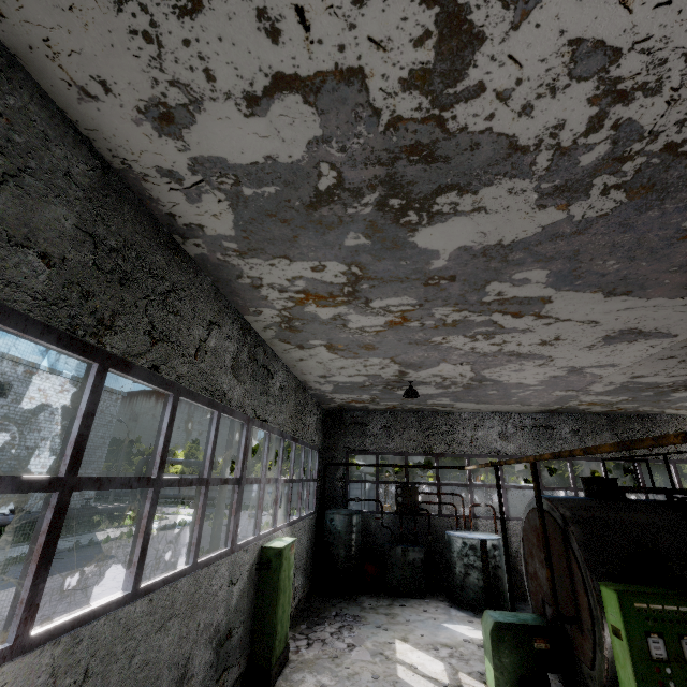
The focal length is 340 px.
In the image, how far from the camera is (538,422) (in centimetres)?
1496

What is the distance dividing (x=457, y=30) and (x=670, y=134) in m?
2.23

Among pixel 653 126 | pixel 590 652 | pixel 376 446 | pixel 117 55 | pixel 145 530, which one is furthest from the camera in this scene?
pixel 376 446

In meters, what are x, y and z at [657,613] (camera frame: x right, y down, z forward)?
(4.83, 4.16, 5.29)

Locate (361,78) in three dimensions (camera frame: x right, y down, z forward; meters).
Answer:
(0.14, -2.09, 2.71)

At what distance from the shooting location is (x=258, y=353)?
25.1 feet

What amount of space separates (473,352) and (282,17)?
7.39 m

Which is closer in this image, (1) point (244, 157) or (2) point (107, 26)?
(2) point (107, 26)

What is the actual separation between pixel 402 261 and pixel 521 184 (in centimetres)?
176

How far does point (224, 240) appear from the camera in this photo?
4652 mm

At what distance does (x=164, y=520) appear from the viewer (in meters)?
30.7

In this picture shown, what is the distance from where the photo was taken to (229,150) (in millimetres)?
3352

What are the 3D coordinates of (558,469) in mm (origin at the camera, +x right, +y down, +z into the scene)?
(24162, 14160, 38562)

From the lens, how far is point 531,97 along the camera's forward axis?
2.79m

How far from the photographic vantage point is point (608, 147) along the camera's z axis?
318 cm

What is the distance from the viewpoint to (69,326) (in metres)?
3.07

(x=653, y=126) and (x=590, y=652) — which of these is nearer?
(x=653, y=126)

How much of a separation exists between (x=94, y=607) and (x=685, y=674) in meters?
7.93

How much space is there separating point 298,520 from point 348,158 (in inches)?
432

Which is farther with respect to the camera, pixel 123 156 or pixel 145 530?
pixel 145 530

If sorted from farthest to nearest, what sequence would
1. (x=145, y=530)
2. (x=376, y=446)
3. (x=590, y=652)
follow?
(x=376, y=446) > (x=590, y=652) > (x=145, y=530)

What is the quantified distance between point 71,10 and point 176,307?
2.95 m

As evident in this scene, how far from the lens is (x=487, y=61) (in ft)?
8.43
